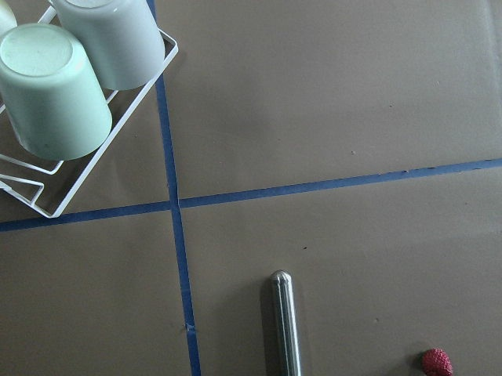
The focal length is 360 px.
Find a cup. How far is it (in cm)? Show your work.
Location: (58, 111)
Endpoints: (24, 25), (76, 157)
Span in pixels = sqrt((76 - 24)**2 + (157 - 25)**2) = 142 px
True span ~ 9.8 cm
Depth = focal length * true span / span in pixels = 360 * 9.8 / 142 = 24.8 cm
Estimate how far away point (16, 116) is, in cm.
25.7
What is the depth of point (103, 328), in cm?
37.7
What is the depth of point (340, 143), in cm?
41.3
